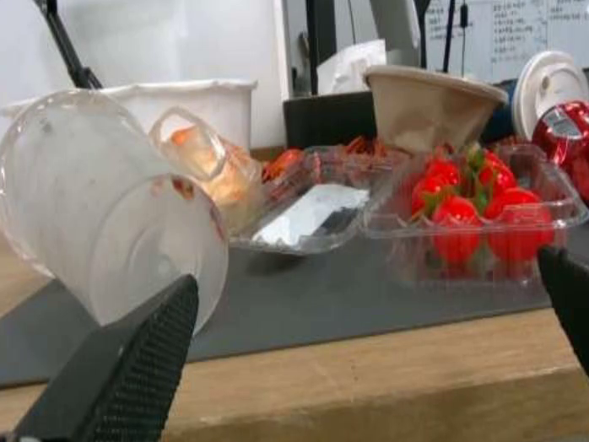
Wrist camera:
The real-world distance between the point at x=347, y=133 and the point at x=478, y=32 is approximately 2.102 metres.
Along the camera's viewing axis, the point at x=478, y=32 is 2.339 metres out.
Of the point at x=450, y=191 and the point at x=288, y=345, the one nearer the lens is the point at x=288, y=345.
Taking depth into account, the point at x=288, y=345 and the point at x=450, y=191 are 0.131 metres apart.
In terms of distance to the camera, between the point at x=539, y=106 and the point at x=347, y=133 the larger belongs to the point at x=347, y=133.
Depth-wise, of the point at x=356, y=369 and the point at x=568, y=114, the nearer is the point at x=356, y=369.
The 3D distance between the point at x=539, y=106 and the point at x=356, y=369 comes to 0.347 metres.
